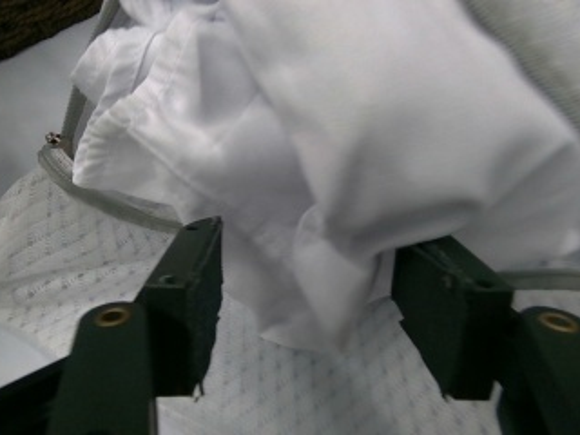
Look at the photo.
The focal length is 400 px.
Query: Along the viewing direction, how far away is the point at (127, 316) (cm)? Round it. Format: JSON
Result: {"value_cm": 7}
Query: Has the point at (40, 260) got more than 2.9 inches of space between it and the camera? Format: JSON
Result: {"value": true}
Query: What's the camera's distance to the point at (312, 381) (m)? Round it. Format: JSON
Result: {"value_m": 0.12}
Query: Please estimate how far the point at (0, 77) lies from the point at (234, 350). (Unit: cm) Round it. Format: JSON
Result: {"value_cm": 23}
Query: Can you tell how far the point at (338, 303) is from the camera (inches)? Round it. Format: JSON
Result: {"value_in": 4}
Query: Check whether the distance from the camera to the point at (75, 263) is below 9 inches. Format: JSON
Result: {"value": true}
